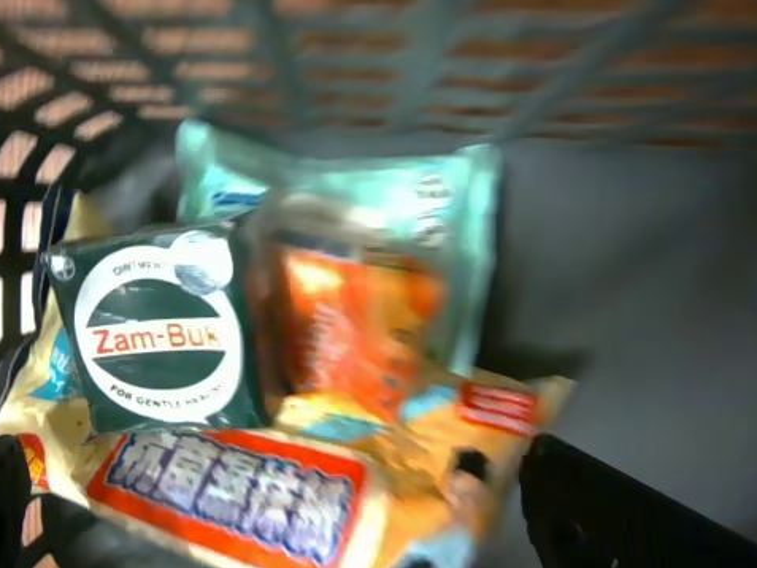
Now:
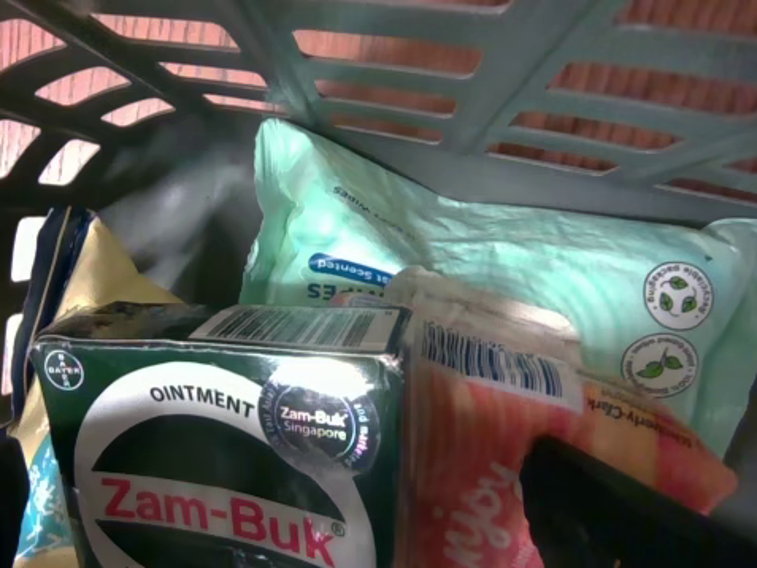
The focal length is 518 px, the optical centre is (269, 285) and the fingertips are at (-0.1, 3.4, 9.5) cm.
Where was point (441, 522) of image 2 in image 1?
[298, 344]
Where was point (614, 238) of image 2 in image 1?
[396, 164]
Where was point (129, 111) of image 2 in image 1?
[93, 125]
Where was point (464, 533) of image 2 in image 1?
[313, 350]
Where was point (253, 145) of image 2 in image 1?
[175, 139]
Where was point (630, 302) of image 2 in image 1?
[407, 198]
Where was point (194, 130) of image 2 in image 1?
[137, 138]
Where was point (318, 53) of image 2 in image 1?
[194, 73]
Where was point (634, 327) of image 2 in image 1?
[411, 212]
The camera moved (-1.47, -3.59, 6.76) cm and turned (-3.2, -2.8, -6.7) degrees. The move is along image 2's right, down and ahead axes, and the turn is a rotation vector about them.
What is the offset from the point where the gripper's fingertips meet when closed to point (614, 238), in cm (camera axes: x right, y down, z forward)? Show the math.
Match in image 1: (396, 164)
Lens distortion: small
Without the rotation = (396, 164) rotated by (3.2, 2.8, 6.7) degrees = (441, 149)
Disparity in x = 441 − 614 = -173 px
Pixels from centre = 441 − 269 = 172 px
Depth = (focal length × move right − pixels from centre × move ahead) ÷ disparity = (518 × (-1.47) − 172 × 6.76) ÷ (-173) = (-761.46 − 1162.72) ÷ (-173) = -1924.18 ÷ (-173) = 11.1 cm
Right of the camera = (x − centre x) × depth ÷ focal length = (614 − 269) × 11.1 ÷ 518 = 7.4 cm
Down from the camera = (y − centre y) × depth ÷ focal length = (238 − 285) × 11.1 ÷ 518 = -1.0 cm
Offset = (right, down, depth) − fingertips = (7.4, -1.0, 11.1) − (-0.1, 3.4, 9.5) = (7.5, -4.4, 1.6) cm
Is that point where the fingertips would close? no
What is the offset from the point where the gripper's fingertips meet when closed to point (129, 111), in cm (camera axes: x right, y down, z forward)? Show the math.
Match in image 1: (93, 125)
Lens distortion: small
Without the rotation = (93, 125) rotated by (3.2, 2.8, 6.7) degrees = (139, 77)
Disparity in y = 77 − 111 = -34 px
Pixels from centre = 77 − 285 = -208 px
Depth = (focal length × move down − pixels from centre × move ahead) ÷ disparity = (518 × (-3.59) − (-208) × 6.76) ÷ (-34) = (-1859.62 − (-1406.08)) ÷ (-34) = -453.54 ÷ (-34) = 13.3 cm
Right of the camera = (x − centre x) × depth ÷ focal length = (129 − 269) × 13.3 ÷ 518 = -3.6 cm
Down from the camera = (y − centre y) × depth ÷ focal length = (111 − 285) × 13.3 ÷ 518 = -4.5 cm
Offset = (right, down, depth) − fingertips = (-3.6, -4.5, 13.3) − (-0.1, 3.4, 9.5) = (-3.5, -7.9, 3.8) cm
Is that point where the fingertips would close? no
